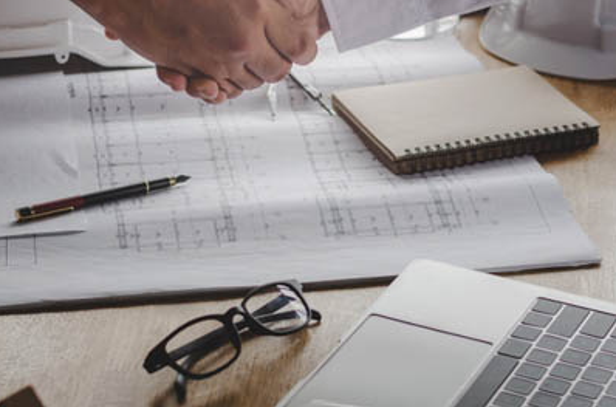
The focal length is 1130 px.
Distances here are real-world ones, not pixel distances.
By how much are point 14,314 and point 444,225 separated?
383mm

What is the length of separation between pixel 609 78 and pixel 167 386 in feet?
2.33

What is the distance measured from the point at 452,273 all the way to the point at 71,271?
311 millimetres

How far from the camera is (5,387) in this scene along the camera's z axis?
0.78 m

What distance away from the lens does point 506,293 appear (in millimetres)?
886

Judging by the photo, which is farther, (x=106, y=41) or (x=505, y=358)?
(x=106, y=41)

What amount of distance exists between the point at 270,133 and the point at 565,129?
0.97 feet

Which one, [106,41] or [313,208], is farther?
[106,41]

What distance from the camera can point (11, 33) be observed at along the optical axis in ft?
4.09

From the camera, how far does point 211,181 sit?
3.51 ft

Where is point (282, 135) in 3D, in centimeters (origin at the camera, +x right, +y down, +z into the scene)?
(-3, -7, 117)

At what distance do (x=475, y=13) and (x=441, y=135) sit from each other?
1.30 ft

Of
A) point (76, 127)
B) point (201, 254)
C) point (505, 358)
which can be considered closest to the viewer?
point (505, 358)

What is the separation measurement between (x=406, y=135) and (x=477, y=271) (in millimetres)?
221

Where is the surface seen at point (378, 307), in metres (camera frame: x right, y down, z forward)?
(0.05, 0.08, 0.87)

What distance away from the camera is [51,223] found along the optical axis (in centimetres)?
99

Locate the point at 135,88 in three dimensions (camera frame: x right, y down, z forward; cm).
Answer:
(-19, -13, 125)

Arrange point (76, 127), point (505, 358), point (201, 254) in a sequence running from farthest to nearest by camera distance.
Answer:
1. point (76, 127)
2. point (201, 254)
3. point (505, 358)

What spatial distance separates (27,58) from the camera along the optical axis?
129 centimetres

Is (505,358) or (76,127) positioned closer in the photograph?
(505,358)

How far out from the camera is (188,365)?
2.69ft

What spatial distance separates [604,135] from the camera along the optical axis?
118cm

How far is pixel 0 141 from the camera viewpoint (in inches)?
43.8
